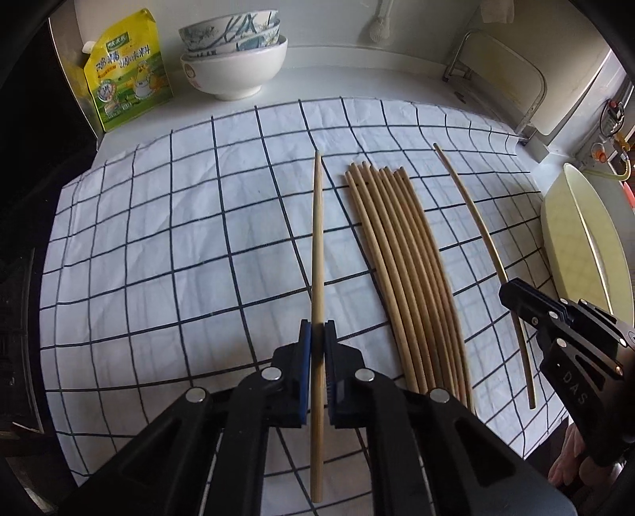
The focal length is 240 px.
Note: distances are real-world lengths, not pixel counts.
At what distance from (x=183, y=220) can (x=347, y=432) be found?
19.7 centimetres

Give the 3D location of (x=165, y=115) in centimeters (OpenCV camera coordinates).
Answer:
(-20.7, -20.5, 23.7)

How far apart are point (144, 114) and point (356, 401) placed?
417mm

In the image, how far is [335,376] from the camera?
7.9 cm

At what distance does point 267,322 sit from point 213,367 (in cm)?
4.8

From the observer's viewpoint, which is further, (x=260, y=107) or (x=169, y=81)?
(x=169, y=81)

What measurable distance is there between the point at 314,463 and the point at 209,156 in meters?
0.252

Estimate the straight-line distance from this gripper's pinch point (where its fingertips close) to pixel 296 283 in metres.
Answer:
0.043

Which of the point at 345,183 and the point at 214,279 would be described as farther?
the point at 345,183

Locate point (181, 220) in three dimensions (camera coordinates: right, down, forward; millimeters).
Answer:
(-111, -37, 175)

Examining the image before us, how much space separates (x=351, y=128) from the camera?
230 mm

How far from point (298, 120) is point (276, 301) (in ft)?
0.602

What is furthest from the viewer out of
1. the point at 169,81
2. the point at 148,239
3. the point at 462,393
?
the point at 169,81

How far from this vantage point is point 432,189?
0.701 feet

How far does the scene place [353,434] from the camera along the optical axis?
0.419 ft

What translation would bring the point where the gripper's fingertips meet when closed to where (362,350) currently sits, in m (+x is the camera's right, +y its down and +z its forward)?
(0.030, 0.021, 0.021)

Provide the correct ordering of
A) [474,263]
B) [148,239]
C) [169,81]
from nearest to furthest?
[148,239]
[474,263]
[169,81]

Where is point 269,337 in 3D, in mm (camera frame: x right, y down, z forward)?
(-30, 46, 149)

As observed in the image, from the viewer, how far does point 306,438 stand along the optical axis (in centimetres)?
12.6

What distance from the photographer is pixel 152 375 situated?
12.8 centimetres

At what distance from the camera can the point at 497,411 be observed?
0.136m

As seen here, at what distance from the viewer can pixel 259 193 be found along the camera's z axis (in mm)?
189

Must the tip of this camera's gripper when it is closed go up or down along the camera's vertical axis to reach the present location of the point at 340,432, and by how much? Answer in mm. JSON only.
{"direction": "down", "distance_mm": 71}

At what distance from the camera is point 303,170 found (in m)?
0.203

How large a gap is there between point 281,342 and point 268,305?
26 millimetres

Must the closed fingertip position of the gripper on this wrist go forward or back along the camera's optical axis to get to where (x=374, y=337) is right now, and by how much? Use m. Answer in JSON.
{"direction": "forward", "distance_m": 0.025}

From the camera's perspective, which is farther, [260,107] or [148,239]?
[260,107]
